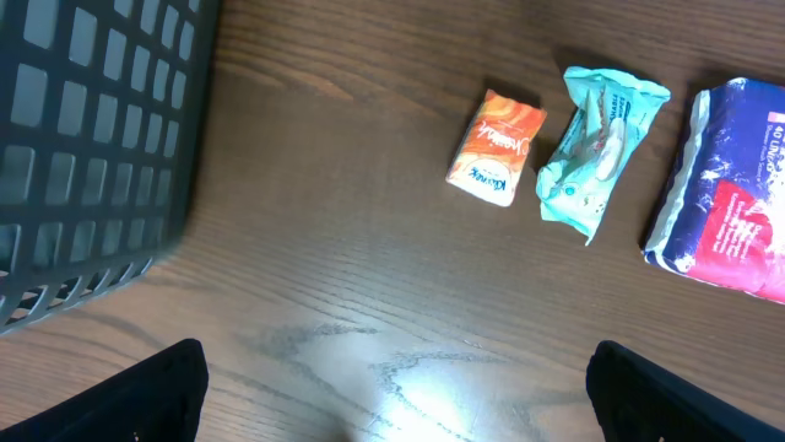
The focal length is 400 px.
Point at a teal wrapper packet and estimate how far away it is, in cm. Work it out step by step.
Position in the image: (620, 100)
Edges: (543, 219), (624, 73)
Span in pixels = √((624 − 543)² + (219 − 73)²) = 167 px
True span ≈ 11.7 cm
Distance from the camera = focal length × true span ÷ span in pixels = 400 × 11.7 ÷ 167 = 28.0 cm
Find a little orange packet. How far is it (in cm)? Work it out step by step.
Position in the image: (486, 170)
Edges: (476, 195), (514, 101)
Span in pixels = √((514 − 476)² + (195 − 101)²) = 101 px
True span ≈ 7.2 cm
Distance from the camera = focal length × true span ÷ span in pixels = 400 × 7.2 ÷ 101 = 28.5 cm
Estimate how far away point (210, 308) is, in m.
0.345
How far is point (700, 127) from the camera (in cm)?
27.0
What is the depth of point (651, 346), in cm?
30.9
